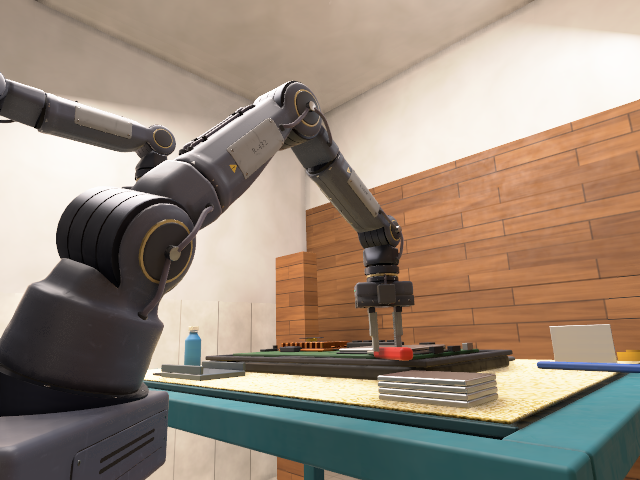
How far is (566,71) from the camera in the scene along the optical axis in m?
2.055

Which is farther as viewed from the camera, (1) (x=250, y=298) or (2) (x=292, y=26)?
(1) (x=250, y=298)

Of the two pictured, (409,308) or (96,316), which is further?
(409,308)

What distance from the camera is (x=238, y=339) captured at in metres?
2.617

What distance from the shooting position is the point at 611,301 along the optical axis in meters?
1.793

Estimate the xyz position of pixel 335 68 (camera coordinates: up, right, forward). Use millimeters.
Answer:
(1142, 103, 2733)

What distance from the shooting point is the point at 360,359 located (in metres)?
0.817

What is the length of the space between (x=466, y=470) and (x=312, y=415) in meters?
0.207

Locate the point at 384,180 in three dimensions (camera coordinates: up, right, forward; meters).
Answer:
(0.401, 0.434, 2.764)

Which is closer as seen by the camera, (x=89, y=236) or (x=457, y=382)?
(x=89, y=236)

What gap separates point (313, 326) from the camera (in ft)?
7.630

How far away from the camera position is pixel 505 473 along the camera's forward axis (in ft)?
1.002

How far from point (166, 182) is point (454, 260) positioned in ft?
6.898

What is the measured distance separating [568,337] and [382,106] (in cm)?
219.1

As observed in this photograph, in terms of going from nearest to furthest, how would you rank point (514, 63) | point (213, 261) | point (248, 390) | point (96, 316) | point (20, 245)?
point (96, 316), point (248, 390), point (20, 245), point (514, 63), point (213, 261)

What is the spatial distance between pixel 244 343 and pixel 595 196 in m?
2.098

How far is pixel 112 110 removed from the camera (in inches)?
90.66

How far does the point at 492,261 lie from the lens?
85.83 inches

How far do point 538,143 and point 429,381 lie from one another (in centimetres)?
198.3

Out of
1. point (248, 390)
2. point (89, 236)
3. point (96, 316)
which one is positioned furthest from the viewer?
point (248, 390)

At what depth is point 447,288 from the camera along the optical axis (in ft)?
7.669

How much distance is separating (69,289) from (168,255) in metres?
0.092

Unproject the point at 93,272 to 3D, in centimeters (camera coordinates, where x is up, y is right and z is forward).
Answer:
(-3.1, -21.8, 39.4)
